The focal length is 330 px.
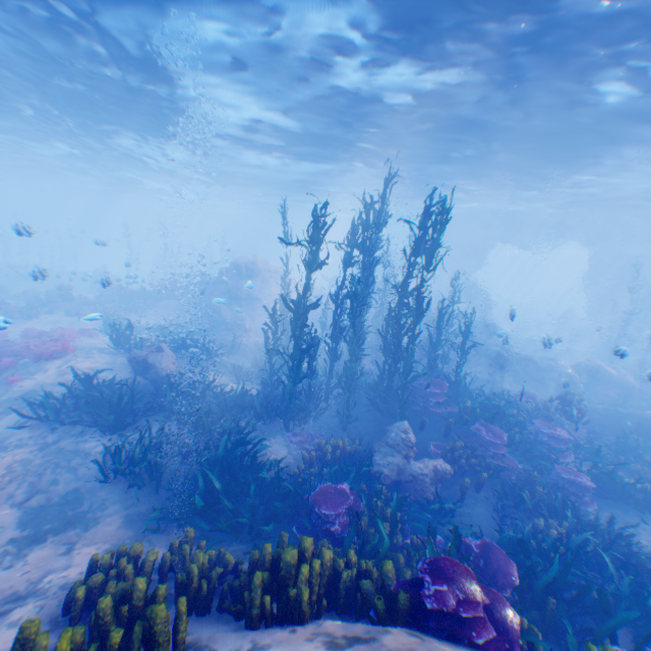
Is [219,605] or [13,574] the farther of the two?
[13,574]

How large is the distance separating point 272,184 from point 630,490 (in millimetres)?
33353

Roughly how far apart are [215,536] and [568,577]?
690cm

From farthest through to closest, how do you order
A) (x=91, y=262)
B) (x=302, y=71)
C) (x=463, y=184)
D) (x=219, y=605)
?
(x=91, y=262), (x=463, y=184), (x=302, y=71), (x=219, y=605)

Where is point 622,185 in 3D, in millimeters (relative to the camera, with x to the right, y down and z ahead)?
(19357, -9131, 21250)

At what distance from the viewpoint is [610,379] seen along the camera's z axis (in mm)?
18062

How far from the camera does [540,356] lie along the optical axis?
1845 centimetres

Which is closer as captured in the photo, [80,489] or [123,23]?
[80,489]

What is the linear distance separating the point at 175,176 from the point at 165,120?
1706 centimetres

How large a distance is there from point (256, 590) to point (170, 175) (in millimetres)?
38635

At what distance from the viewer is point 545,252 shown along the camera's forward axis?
7044 centimetres

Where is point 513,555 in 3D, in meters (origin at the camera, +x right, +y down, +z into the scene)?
(3.59, 4.40, 6.22)

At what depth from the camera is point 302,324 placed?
9398 millimetres

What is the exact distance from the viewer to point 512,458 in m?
9.85

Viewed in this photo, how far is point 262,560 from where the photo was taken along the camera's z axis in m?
4.49

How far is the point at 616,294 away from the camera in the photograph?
1162 inches

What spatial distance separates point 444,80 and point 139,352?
14.9 meters

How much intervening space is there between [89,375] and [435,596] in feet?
37.2

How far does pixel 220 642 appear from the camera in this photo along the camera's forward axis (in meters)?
3.46

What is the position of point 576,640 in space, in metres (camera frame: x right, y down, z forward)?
(3.87, 4.85, 5.02)

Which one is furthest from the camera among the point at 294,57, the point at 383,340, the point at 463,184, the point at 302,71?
the point at 463,184

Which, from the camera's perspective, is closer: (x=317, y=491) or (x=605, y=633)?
(x=605, y=633)

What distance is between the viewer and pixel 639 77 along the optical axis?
1056cm
